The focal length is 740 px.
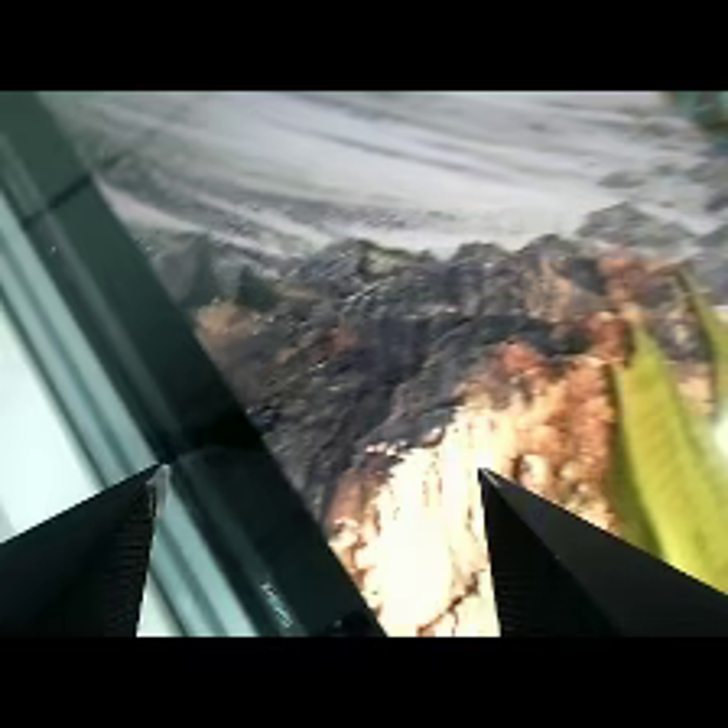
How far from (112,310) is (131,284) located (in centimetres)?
2.3

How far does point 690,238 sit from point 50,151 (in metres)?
0.475

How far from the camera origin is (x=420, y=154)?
49.3 cm

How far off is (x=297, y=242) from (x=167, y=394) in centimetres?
13.5

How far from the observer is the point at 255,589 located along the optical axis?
450 millimetres

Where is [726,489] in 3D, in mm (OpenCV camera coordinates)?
(216, 45, 394)

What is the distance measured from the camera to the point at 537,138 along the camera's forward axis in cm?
47.2

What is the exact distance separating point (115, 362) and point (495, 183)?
28.2 centimetres

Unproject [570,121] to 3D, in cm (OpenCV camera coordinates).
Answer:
(16.0, -17.7, 46.9)

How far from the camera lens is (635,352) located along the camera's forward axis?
422 millimetres

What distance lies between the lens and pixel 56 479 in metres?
0.514

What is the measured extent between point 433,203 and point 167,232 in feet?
0.629

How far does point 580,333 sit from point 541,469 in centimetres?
8.4

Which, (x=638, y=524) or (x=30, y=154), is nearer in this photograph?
(x=638, y=524)

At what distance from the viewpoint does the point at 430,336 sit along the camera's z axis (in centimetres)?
45.4

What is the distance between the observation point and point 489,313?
449 mm

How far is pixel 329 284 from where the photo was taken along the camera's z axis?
1.592 feet

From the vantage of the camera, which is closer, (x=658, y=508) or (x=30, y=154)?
(x=658, y=508)

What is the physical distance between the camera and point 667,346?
41.9cm

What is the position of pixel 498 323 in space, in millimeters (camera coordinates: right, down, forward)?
(109, -48, 445)
